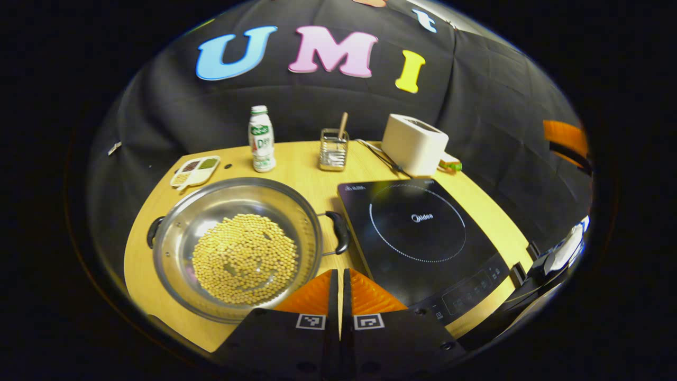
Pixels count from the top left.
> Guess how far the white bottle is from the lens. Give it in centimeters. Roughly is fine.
Judging by eye, the white bottle is 37 cm from the camera.
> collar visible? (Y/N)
N
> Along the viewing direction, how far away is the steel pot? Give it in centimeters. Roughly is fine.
The steel pot is at a depth of 23 cm.
